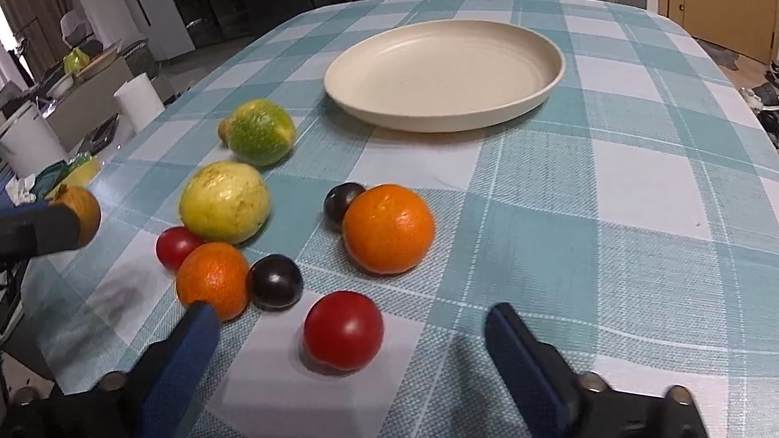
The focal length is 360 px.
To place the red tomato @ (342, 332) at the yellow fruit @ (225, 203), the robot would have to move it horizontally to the left in the image.
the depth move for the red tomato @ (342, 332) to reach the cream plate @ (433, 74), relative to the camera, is farther
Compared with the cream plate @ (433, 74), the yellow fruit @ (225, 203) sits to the left in the photo.
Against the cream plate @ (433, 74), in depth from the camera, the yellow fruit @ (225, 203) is closer.
